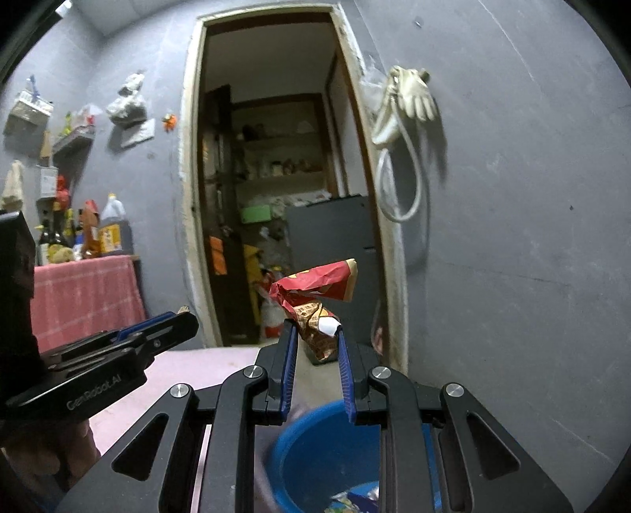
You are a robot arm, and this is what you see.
farther from camera: the crumpled red snack wrapper at (316, 291) or the blue bucket at (316, 445)? Format: JSON
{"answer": "blue bucket"}
Depth reading at the surface at (510, 290)? Give it in inches. Format: JSON
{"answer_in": 17.1}
Let me check the distance from the blue bucket at (316, 445) to the crumpled red snack wrapper at (316, 291). Give it in inches. Format: JSON
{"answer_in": 14.3}
How far away from the viewer does the surface at (331, 89) sit? Give it in inches. Format: JSON
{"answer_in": 66.5}
